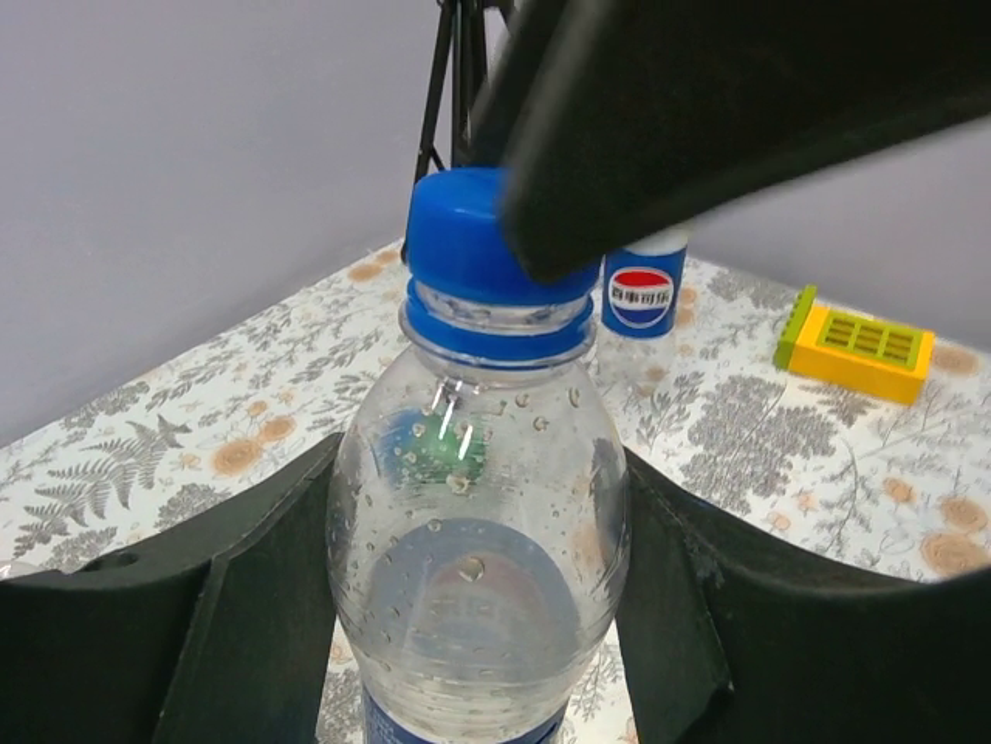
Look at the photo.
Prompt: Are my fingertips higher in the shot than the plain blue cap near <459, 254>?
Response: no

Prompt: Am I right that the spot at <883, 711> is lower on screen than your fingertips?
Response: yes

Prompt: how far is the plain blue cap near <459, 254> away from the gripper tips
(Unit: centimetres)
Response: 7.6

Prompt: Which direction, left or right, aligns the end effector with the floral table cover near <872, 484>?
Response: right

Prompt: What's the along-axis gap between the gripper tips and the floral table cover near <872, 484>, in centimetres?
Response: 14.0

